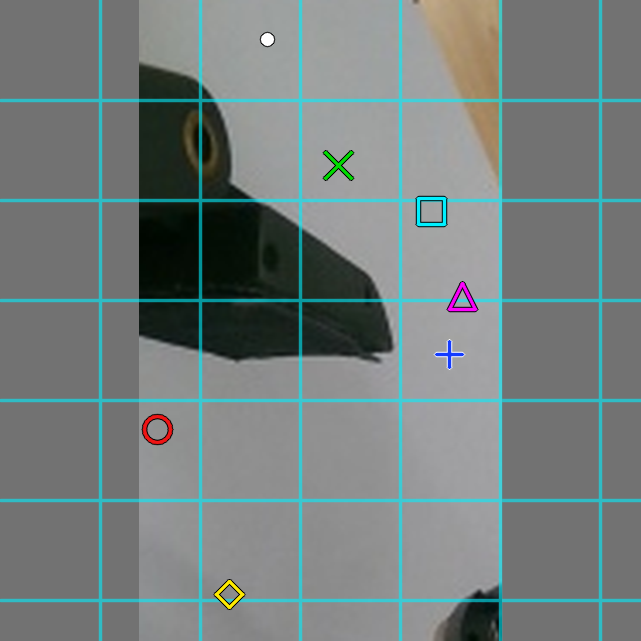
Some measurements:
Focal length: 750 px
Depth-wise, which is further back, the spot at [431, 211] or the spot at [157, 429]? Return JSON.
{"value": "spot at [431, 211]"}
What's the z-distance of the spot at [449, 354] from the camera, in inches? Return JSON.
{"value_in": 16}
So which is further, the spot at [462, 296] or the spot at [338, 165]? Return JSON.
{"value": "spot at [462, 296]"}
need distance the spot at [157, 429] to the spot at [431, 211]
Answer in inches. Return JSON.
{"value_in": 7}
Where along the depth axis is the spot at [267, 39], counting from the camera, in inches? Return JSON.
{"value_in": 12}
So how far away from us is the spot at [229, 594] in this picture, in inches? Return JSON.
{"value_in": 12}
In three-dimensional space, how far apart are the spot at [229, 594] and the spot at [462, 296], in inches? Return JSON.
{"value_in": 8}
